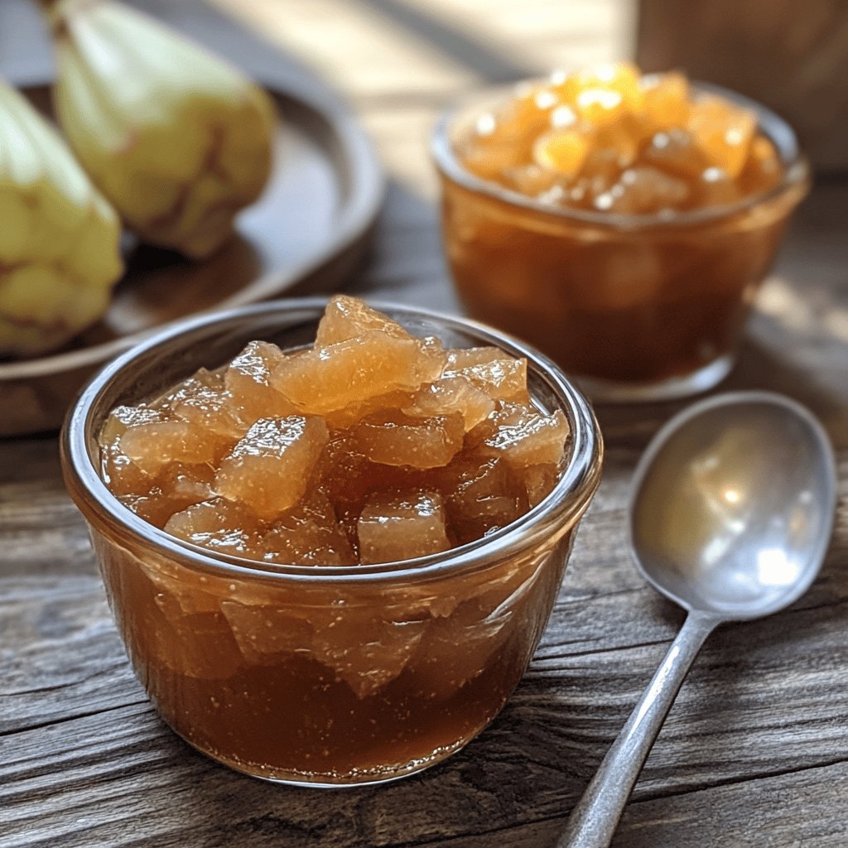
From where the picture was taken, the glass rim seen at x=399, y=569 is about 29.0cm away.
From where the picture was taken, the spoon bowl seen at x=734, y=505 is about 38.8cm away.
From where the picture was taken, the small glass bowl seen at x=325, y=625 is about 29.3cm away.
